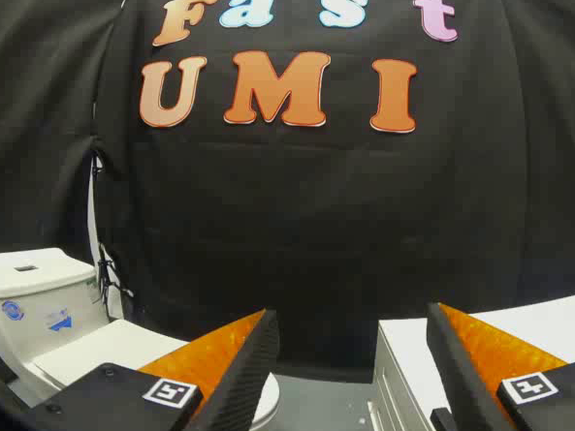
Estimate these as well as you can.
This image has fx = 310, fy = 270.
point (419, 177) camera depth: 39.0 inches.
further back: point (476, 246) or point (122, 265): Point (122, 265).
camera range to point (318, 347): 46.5 inches.
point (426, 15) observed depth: 35.6 inches.
